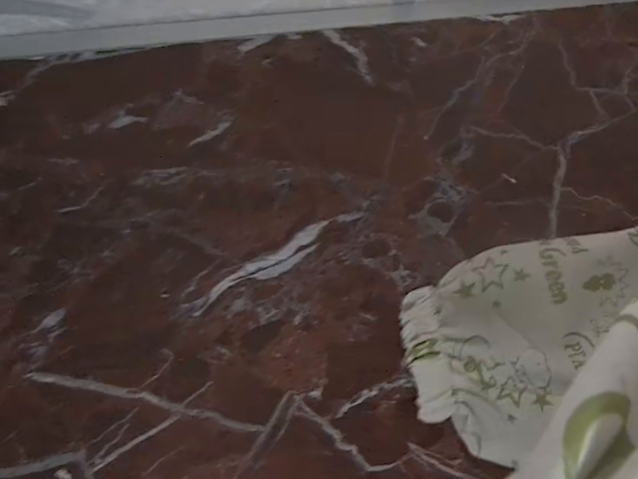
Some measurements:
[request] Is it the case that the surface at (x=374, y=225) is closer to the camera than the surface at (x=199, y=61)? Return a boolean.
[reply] True
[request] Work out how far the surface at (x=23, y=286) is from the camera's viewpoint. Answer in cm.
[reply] 50.3 centimetres
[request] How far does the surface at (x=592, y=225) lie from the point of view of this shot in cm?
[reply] 47.0 centimetres
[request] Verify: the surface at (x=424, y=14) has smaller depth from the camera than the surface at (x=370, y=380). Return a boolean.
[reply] False
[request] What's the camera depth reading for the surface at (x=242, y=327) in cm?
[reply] 47.3 centimetres
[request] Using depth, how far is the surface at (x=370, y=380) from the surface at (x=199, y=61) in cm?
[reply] 27.4 centimetres
